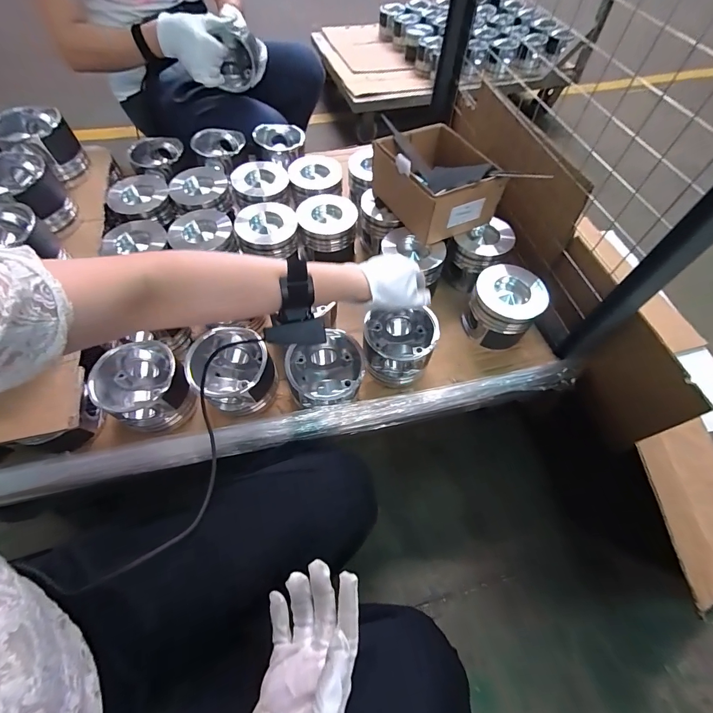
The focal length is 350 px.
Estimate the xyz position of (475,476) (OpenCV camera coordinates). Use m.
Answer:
(0.282, 0.285, 0.838)

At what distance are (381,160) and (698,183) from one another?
44.4cm

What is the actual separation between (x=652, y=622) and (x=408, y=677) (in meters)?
0.61

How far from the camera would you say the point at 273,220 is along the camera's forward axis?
670 millimetres

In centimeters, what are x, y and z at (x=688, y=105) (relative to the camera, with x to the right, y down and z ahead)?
(35.3, -26.7, 37.7)

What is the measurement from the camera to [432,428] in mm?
901

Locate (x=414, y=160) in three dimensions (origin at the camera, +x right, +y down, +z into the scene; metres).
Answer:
(0.105, -0.356, 0.644)

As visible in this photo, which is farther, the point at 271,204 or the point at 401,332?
the point at 271,204

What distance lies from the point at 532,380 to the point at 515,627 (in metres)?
0.48

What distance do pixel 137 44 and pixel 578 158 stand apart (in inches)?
35.77

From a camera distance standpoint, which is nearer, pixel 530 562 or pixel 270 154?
pixel 530 562

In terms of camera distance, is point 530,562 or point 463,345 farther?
point 530,562

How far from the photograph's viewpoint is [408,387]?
60.2 centimetres

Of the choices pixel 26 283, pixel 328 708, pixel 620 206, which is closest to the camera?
pixel 26 283

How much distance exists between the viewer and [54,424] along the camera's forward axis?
17.80 inches

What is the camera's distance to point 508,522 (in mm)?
771

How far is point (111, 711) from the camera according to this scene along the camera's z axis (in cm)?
32.5

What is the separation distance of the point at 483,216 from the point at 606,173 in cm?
18.9

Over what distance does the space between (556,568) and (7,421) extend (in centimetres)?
94.5

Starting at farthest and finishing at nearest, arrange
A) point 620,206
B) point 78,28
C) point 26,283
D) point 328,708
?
point 78,28, point 620,206, point 328,708, point 26,283

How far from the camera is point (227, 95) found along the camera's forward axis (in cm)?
87.3

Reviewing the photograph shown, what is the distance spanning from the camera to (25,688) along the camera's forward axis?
0.668 ft

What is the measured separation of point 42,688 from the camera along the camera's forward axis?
21.6 cm
